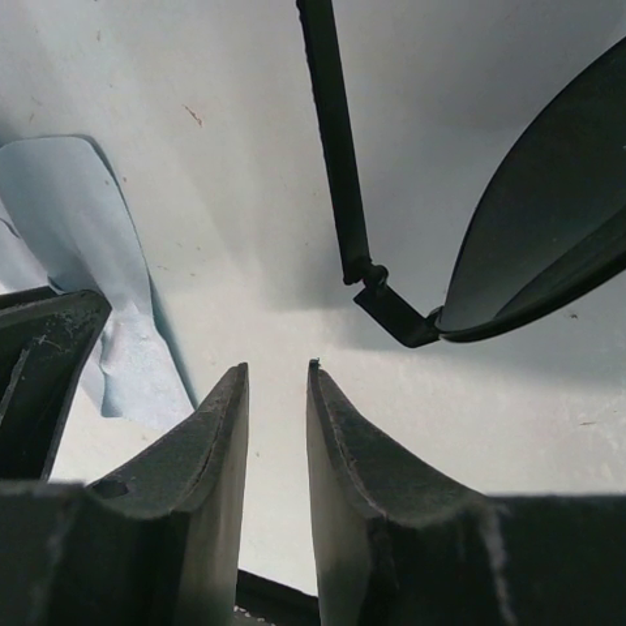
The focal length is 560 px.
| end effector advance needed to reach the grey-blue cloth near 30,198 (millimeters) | 81 |
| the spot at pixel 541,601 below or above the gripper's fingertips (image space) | below |
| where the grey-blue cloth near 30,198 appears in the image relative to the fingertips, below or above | above |
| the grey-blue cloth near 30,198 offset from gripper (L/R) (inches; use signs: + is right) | -3.6 |
